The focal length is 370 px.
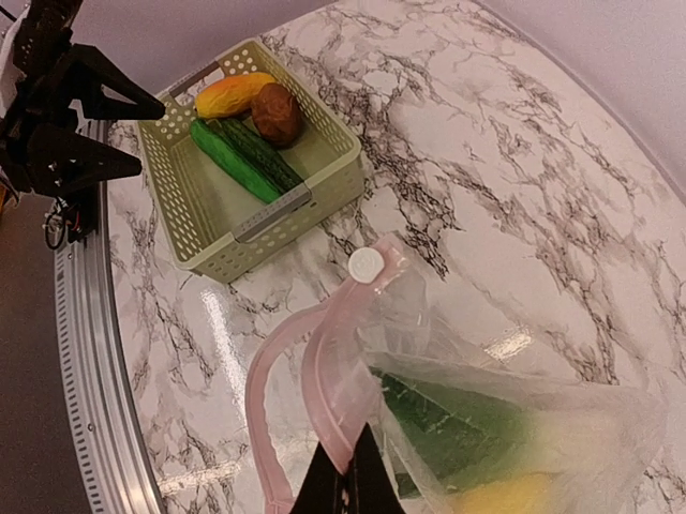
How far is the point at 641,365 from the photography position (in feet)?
0.867

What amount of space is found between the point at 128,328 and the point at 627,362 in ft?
1.866

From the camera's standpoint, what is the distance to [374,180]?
16.18 inches

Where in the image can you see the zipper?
(323, 391)

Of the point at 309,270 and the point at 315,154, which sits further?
the point at 315,154

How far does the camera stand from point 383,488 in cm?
6.4

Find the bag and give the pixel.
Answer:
[557, 419]

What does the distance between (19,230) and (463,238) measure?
82.4cm

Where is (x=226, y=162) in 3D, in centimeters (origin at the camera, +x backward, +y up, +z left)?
(-44.9, 11.7, 13.7)

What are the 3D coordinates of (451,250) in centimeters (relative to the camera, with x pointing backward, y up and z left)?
(-35.9, 0.4, -11.8)

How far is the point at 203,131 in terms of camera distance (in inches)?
18.73

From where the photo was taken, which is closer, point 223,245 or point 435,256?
point 223,245

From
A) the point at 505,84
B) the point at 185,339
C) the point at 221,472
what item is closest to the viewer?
the point at 221,472

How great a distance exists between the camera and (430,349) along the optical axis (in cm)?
32.6

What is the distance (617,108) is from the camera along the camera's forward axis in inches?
14.47

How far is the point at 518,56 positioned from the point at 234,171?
0.433 m

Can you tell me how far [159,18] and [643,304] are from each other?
2.789 feet

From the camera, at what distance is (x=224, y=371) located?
367 millimetres

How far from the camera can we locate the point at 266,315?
0.380 metres
